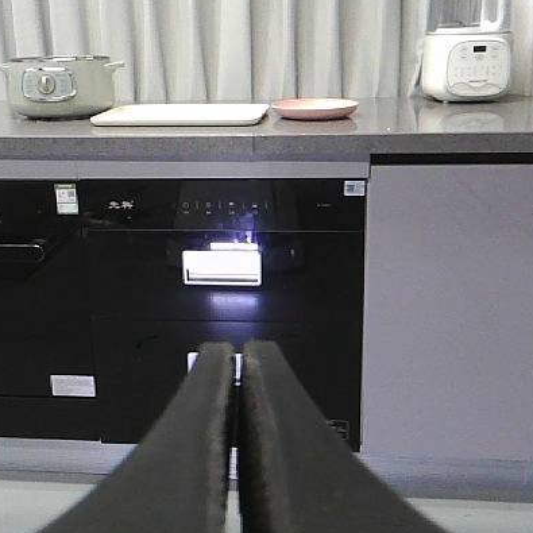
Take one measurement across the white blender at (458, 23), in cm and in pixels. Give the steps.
Physical size: about 21.9 cm
Opposite edges: (428, 23), (510, 25)
Size in pixels = sqrt((510 - 428)^2 + (25 - 23)^2) = 82 px
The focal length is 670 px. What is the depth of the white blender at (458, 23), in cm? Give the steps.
Distance from the camera = focal length * physical size / size in pixels = 670 * 21.9 / 82 = 178.9 cm
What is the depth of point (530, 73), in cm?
181.3
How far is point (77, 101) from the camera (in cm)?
154.3
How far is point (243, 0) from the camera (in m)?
1.83
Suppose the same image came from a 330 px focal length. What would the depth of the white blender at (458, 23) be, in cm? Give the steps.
Distance from the camera = focal length * physical size / size in pixels = 330 * 21.9 / 82 = 88.1 cm
